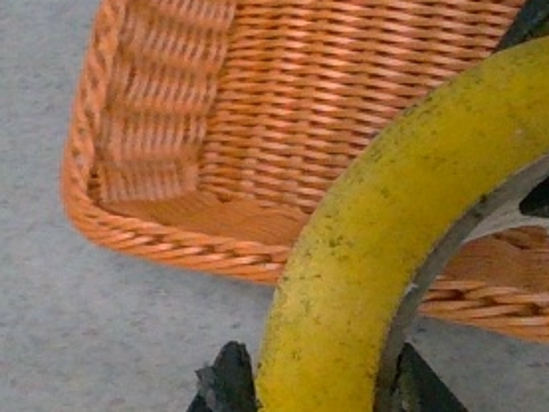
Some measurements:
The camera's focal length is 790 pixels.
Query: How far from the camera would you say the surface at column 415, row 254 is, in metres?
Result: About 0.092 metres from the camera.
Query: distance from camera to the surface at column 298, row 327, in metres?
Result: Approximately 0.091 metres.
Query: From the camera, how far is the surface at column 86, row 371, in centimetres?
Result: Roughly 37.4 centimetres from the viewpoint.
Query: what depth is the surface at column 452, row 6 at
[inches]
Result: It's 13.1 inches away.
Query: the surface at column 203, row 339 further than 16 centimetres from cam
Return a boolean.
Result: true
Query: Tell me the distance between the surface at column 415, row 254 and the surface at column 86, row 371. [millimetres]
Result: Best guess: 311 millimetres.
